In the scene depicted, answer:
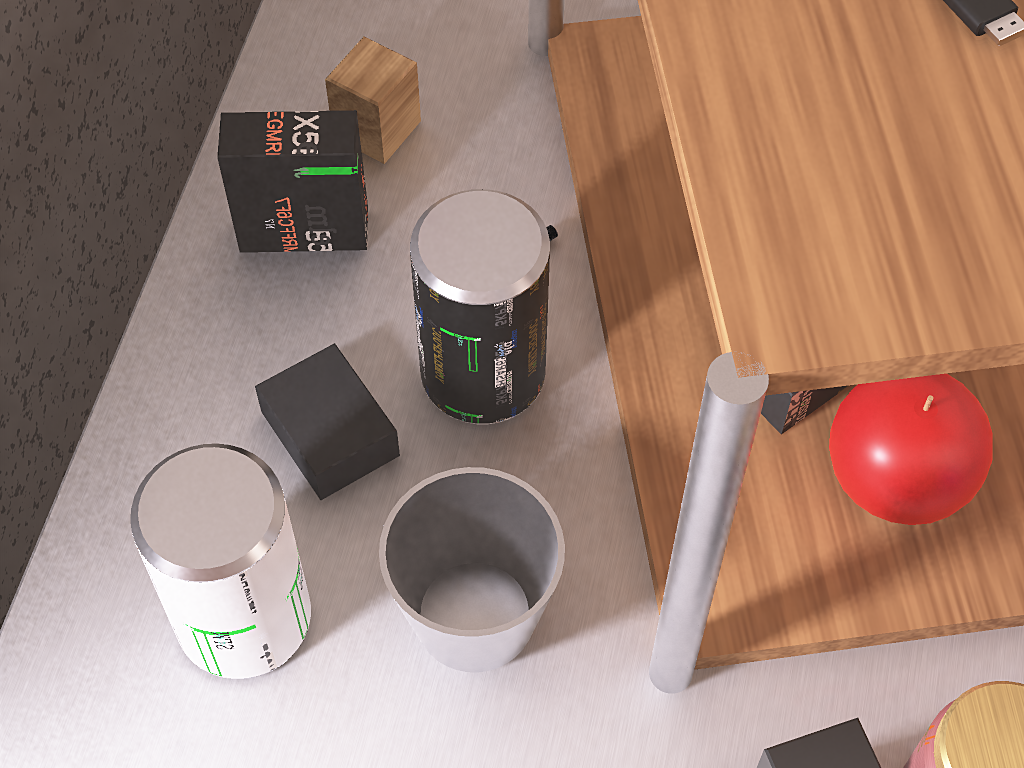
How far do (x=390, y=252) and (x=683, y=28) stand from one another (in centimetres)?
32.0

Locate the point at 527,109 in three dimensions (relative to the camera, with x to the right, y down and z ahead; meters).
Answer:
(0.009, -0.160, 0.995)

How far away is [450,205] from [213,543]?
0.661 ft

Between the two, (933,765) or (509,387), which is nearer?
(933,765)

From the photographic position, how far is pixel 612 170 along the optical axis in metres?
0.954

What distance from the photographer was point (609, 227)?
0.934 m

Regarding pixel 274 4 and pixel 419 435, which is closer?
pixel 419 435

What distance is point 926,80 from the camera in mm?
647

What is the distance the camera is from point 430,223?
803 millimetres

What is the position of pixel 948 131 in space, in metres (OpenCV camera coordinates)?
(0.163, -0.094, 0.634)

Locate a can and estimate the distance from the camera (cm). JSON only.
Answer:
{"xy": [223, 559], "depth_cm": 71.5}

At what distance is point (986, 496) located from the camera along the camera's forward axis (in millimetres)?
851

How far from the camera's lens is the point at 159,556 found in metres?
0.716

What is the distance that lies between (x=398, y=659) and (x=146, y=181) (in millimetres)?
514

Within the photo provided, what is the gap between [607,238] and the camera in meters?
0.930

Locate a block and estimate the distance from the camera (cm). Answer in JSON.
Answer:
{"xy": [377, 96], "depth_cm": 93.1}

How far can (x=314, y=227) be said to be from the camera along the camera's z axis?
92.3cm

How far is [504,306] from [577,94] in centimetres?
23.5
